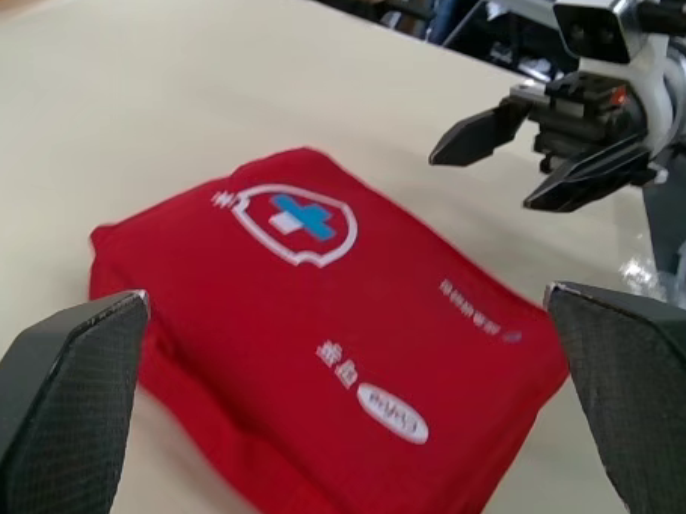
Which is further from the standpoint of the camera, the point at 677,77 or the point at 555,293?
the point at 677,77

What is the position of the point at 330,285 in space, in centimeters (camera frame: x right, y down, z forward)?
(-0.5, 1.3, 26.0)

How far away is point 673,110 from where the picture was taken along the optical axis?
34.6 cm

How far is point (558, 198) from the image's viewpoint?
0.32m

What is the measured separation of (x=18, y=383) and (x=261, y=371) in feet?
0.51

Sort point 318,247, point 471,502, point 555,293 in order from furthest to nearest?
point 318,247 → point 471,502 → point 555,293

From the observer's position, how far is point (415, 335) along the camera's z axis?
25.3cm

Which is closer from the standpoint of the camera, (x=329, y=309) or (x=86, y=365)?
(x=86, y=365)

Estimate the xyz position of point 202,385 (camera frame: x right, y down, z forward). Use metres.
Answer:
(-0.052, 0.048, 0.218)

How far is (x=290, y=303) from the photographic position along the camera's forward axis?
0.24 metres

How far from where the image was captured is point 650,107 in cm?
33.9

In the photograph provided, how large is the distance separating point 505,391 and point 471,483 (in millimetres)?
47

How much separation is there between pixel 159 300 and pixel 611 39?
26.6cm

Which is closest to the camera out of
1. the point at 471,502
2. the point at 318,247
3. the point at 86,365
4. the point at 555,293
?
the point at 86,365

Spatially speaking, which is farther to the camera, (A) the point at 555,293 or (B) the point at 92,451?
(A) the point at 555,293

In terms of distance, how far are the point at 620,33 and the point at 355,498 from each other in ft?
0.87

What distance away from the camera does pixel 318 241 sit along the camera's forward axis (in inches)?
10.96

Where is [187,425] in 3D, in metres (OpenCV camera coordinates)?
(-0.059, 0.064, 0.222)

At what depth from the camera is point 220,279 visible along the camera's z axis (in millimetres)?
244

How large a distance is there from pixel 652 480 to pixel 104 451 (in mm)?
72

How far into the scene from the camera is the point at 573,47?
1.121 ft

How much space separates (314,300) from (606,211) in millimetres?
337

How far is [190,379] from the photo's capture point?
8.67 inches
